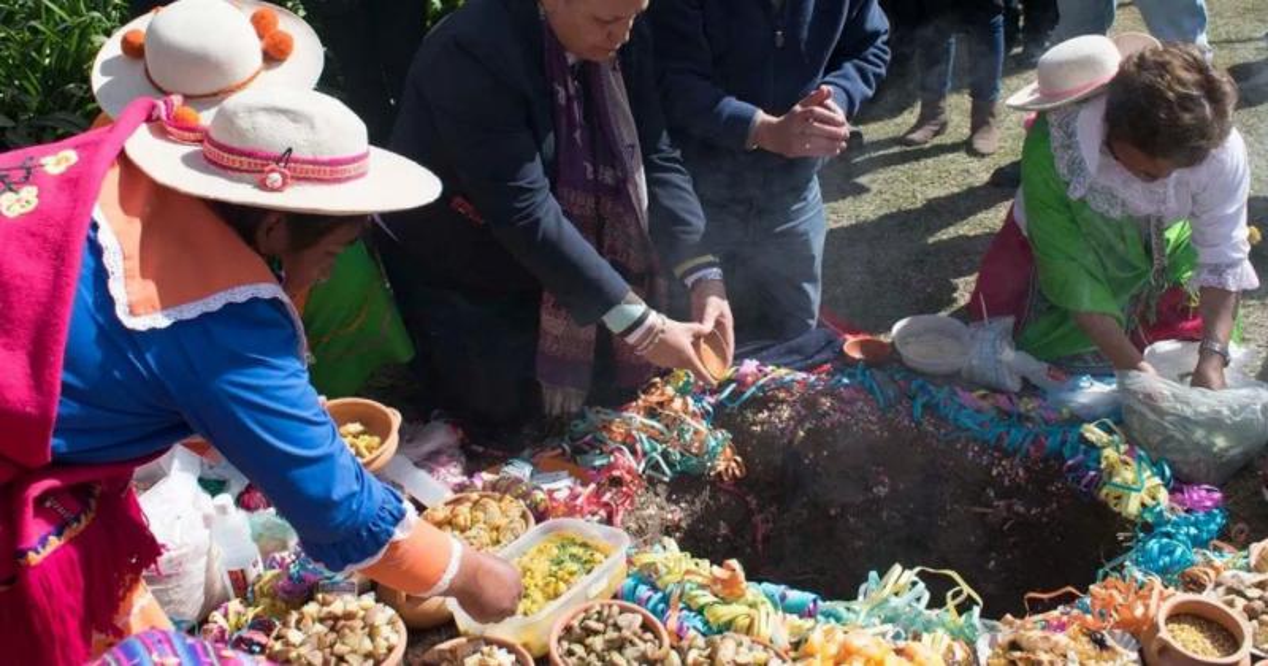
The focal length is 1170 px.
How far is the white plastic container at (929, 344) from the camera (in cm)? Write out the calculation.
Opposite edges: (892, 344), (968, 344)
Real size ≈ 25.0 cm
Size in pixels = 968 - 892 = 76 px
Depth = focal length · real size / size in pixels = 1170 · 25.0 / 76 = 384.9 cm
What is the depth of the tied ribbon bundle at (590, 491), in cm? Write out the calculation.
Opposite edges: (550, 492), (643, 492)
Real size ≈ 26.2 cm
Size in pixels = 643 - 550 = 93 px
Depth = focal length · real size / size in pixels = 1170 · 26.2 / 93 = 329.6 cm
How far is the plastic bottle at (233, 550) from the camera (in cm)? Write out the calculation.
Opposite edges: (218, 494), (244, 594)
Real size ≈ 25.9 cm
Size in pixels = √((244 - 218)² + (594 - 494)²) = 103 px
Depth = focal length · real size / size in pixels = 1170 · 25.9 / 103 = 294.2 cm
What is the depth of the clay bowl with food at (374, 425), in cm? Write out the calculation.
Opposite edges: (331, 416), (401, 416)
Real size ≈ 19.5 cm
Size in pixels = 401 - 331 = 70 px
Depth = focal length · real size / size in pixels = 1170 · 19.5 / 70 = 325.9 cm
